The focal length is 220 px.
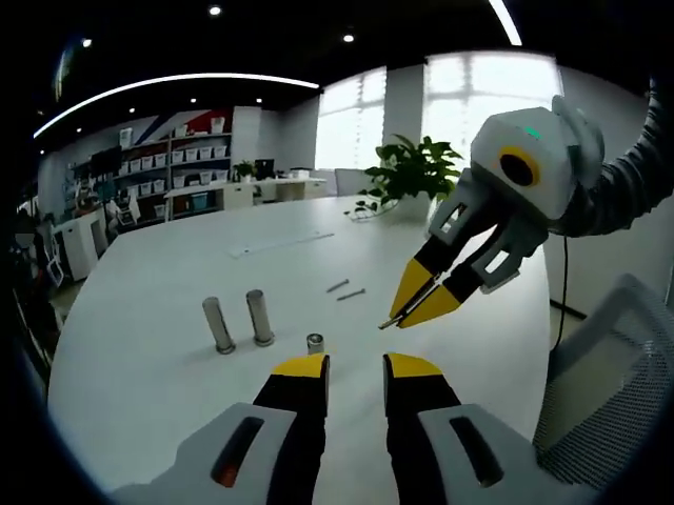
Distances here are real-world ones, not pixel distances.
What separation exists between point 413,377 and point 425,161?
87.1 cm

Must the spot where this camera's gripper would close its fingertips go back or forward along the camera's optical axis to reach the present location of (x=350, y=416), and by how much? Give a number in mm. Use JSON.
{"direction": "forward", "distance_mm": 40}

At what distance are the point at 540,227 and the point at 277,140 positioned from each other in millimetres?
6057

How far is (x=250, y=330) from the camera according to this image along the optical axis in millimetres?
245

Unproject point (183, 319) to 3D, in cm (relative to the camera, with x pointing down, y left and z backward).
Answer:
(8.6, 23.3, -23.8)

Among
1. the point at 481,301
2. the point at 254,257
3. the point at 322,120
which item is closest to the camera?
the point at 481,301

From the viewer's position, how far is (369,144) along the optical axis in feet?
10.65

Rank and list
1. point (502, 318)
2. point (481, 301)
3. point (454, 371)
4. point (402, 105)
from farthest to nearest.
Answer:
point (402, 105) → point (481, 301) → point (502, 318) → point (454, 371)

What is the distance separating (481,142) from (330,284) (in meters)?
0.31

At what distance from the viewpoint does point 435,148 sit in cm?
75.2

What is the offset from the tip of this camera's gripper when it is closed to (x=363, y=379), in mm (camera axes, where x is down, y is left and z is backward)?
(61, -9, -80)

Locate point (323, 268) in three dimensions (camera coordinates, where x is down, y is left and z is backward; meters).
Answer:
(0.021, 0.052, -0.419)

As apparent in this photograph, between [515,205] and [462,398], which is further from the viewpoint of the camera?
[462,398]

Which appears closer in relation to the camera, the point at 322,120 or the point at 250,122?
the point at 322,120

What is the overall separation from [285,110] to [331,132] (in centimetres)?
222.4

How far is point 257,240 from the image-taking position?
1.809ft

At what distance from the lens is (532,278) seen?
0.42 meters

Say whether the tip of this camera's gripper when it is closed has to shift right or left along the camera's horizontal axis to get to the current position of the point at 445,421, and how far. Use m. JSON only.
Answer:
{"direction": "right", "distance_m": 0.025}

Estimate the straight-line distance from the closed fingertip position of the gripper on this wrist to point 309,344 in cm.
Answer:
5.9

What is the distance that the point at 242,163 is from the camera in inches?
111.55

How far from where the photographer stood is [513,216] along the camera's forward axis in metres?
0.13

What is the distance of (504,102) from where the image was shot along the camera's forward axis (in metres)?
1.59

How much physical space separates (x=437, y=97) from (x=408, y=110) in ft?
1.51

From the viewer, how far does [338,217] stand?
2.739 ft

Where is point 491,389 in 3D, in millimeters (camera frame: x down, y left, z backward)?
(139, -147, -170)

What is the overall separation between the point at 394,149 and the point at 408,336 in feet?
2.54

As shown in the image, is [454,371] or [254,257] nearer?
[454,371]
